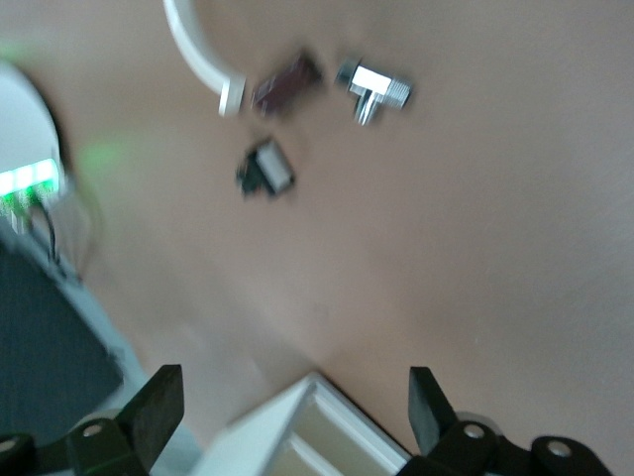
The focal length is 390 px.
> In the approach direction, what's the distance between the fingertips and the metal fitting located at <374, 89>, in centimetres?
Around 14 centimetres to go.
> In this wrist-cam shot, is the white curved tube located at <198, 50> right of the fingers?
no
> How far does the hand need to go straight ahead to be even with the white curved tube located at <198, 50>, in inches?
I'd say 8 inches.
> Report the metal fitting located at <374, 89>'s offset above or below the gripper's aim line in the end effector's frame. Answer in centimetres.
Move 17 centimetres up.
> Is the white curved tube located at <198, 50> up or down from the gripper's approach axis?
You'd move up.
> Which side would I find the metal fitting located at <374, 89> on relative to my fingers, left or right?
For the metal fitting located at <374, 89>, it's right.
